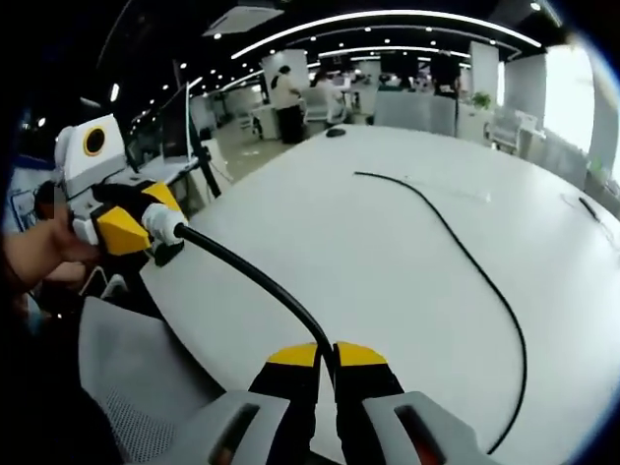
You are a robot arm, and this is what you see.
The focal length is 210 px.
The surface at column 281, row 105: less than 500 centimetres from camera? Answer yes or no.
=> yes
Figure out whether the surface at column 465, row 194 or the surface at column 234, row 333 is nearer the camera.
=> the surface at column 234, row 333
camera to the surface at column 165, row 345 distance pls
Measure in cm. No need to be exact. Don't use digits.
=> twenty-five centimetres
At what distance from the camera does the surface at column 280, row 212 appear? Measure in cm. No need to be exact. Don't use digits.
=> forty-eight centimetres
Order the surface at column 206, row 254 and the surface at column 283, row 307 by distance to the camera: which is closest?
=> the surface at column 283, row 307
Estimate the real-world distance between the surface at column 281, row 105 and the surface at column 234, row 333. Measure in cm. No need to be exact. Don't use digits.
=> three hundred fifty-one centimetres
